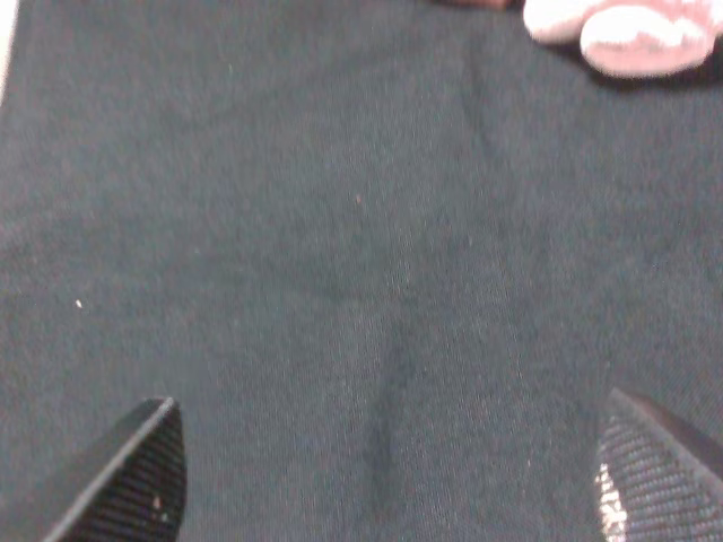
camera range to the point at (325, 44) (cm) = 46
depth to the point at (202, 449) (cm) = 35
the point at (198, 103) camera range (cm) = 44
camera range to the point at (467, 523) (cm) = 33
